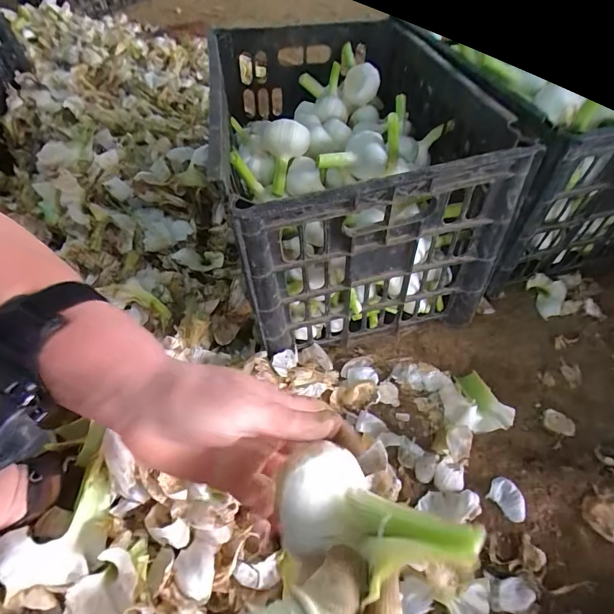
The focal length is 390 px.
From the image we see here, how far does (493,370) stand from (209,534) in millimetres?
413

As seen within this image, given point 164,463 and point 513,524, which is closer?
point 164,463

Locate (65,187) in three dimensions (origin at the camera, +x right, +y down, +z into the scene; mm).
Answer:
(-368, -182, 586)

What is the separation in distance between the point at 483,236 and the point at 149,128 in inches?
25.18

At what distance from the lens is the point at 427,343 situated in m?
0.563

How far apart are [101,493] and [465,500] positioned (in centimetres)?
39.1

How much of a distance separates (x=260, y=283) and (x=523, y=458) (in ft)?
1.255

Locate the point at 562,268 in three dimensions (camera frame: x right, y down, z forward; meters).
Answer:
(0.414, -0.062, 0.625)

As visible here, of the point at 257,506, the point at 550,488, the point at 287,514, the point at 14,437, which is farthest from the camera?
the point at 550,488

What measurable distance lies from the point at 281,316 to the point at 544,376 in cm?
36.7

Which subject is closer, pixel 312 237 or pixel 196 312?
pixel 312 237

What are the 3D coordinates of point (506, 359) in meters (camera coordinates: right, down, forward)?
(0.282, 0.074, 0.545)

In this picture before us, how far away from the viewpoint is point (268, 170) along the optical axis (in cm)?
49.4

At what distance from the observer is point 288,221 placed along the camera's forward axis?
350 millimetres

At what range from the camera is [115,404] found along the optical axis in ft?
0.710

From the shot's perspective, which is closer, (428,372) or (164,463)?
(164,463)

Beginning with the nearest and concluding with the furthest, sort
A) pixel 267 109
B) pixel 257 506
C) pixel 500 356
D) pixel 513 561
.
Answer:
pixel 257 506 → pixel 513 561 → pixel 500 356 → pixel 267 109

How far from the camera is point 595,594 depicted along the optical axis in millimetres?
387

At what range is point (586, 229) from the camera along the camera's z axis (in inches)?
21.70

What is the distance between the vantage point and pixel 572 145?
40.2 cm

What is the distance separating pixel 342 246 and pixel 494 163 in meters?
0.159

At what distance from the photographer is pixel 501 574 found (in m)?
0.403

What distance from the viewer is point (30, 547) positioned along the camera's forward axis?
327 mm
